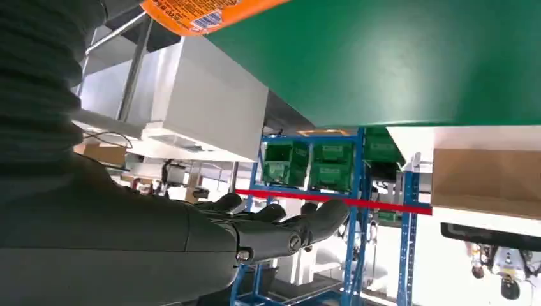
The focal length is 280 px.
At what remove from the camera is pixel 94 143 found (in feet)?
4.499
